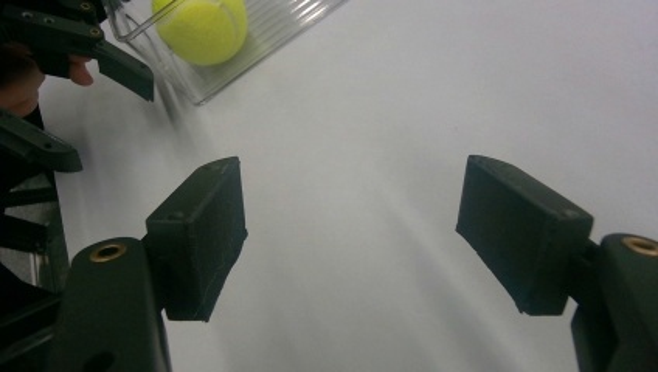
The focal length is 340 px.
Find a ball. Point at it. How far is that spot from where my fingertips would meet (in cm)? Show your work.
Where the fingertips would meet: pixel (355, 205), depth: about 11.2 cm
Ball: pixel (202, 27), depth: about 23.0 cm
Forward = object depth - fingertip depth = 23.0 - 11.2 = 11.8 cm
Right of the fingertips: about -9.5 cm
Down from the fingertips: about -11.6 cm
Straight-line distance = sqrt(forward^2 + right^2 + down^2) = sqrt(11.8^2 + (-9.5)^2 + (-11.6)^2) = 19.1 cm
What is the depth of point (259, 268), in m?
0.194
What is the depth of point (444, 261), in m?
0.165
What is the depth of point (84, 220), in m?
0.261
